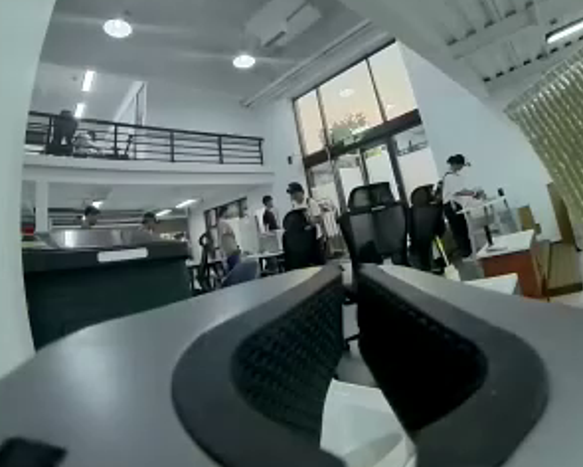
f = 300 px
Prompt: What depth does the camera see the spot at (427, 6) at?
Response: 1.89 m.

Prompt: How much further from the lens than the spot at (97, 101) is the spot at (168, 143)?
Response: 0.98 m.

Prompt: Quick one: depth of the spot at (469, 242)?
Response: 3.65 m.

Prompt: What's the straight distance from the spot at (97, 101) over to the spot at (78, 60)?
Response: 0.89 m.

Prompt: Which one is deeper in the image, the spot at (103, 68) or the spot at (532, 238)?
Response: The spot at (103, 68).

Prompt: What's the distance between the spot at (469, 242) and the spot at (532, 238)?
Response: 1.65 m.

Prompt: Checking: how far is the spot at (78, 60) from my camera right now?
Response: 4.61 m.

